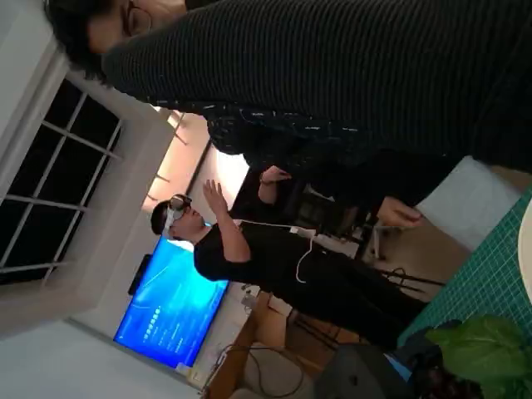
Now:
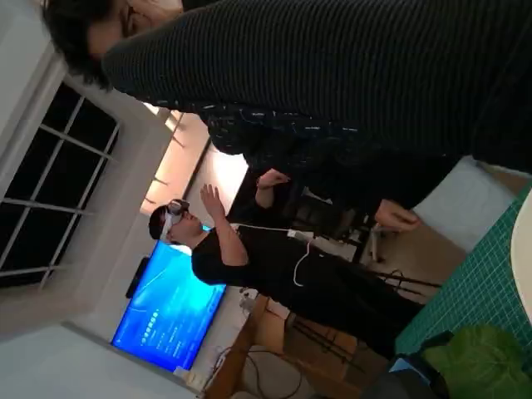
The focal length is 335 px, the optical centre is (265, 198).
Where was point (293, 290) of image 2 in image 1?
[295, 286]
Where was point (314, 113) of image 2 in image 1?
on the gripper
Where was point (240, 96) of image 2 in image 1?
on the gripper
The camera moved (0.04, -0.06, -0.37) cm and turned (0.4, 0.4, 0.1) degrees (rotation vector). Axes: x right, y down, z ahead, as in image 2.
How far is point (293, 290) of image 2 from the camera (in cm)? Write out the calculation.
In image 1: (295, 286)
Lens distortion: small
Without the rotation = (295, 286) rotated by (-0.4, -0.4, -0.1) degrees = (293, 288)
Parallax in y = 288 - 290 = -2 px, too small to triangulate
Estimated depth: about 124.5 cm
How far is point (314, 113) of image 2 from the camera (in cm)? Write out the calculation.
In image 1: it moves with the camera, so can't triangulate
Estimated depth: about 7.4 cm
